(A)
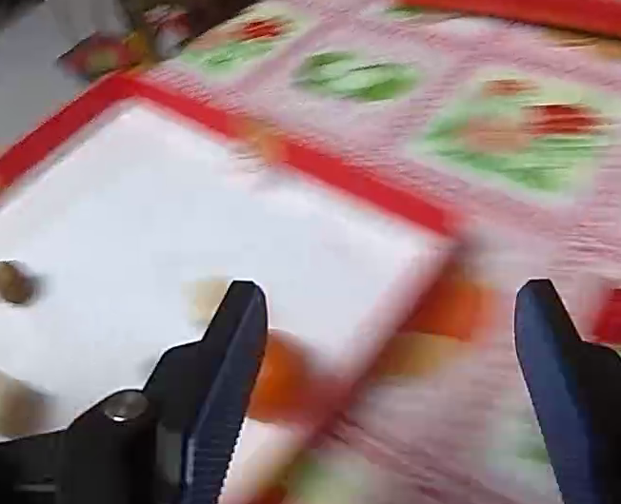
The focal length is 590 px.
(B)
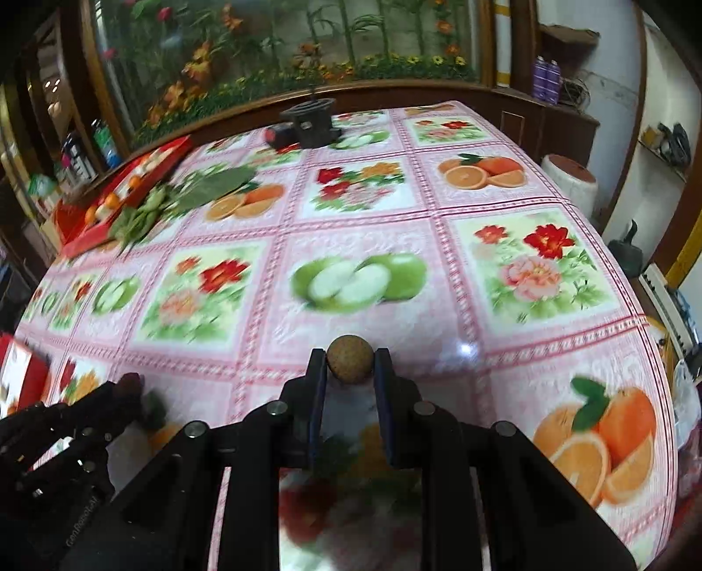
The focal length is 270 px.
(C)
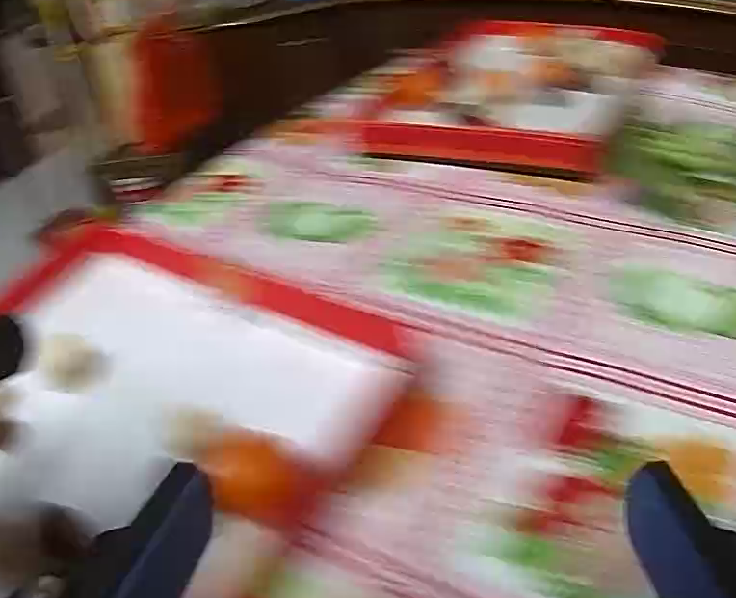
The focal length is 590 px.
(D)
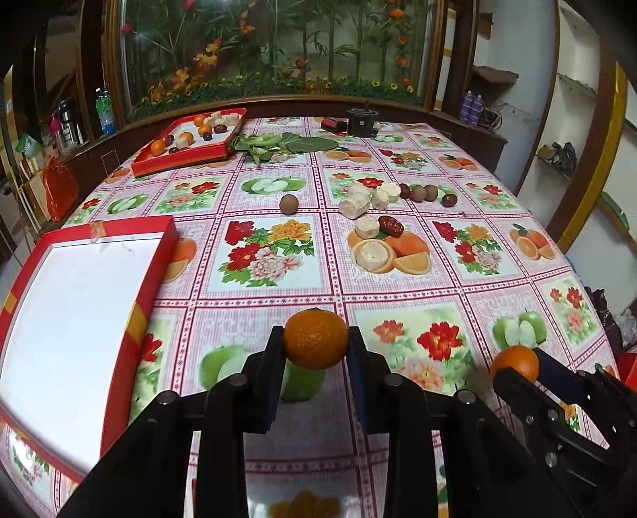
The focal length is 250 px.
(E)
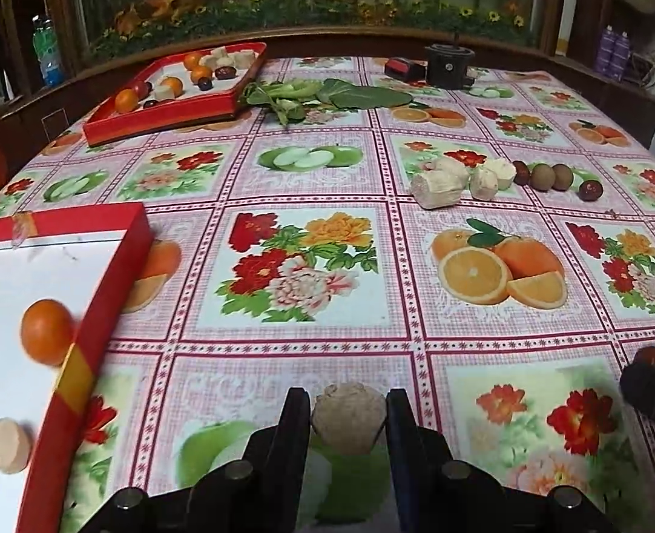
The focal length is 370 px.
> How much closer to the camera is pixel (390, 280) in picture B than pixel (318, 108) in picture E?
24.0cm.
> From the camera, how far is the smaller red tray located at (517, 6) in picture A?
35.1cm.
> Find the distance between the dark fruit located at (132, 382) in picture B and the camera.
12.1cm.
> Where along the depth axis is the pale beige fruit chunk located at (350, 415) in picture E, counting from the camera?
10.9cm.
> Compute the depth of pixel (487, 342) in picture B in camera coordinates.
12.3cm.
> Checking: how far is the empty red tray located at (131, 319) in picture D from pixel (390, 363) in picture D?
19.0cm.
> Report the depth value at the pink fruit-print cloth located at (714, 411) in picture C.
21.4cm.
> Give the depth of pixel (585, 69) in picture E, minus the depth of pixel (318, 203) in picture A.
75.5cm.
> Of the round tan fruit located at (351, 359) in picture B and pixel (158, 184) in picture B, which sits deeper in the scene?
Pixel (158, 184) in picture B.
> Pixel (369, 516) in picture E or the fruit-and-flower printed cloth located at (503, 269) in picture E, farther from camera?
The fruit-and-flower printed cloth located at (503, 269) in picture E.
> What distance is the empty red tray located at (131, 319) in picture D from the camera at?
13.9cm.
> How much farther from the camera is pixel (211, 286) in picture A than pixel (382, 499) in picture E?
13.4cm.
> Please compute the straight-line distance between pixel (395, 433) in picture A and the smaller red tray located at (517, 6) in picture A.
29.4cm.
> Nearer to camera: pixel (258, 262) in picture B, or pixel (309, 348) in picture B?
Pixel (309, 348) in picture B.
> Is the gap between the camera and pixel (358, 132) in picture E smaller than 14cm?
Nope.
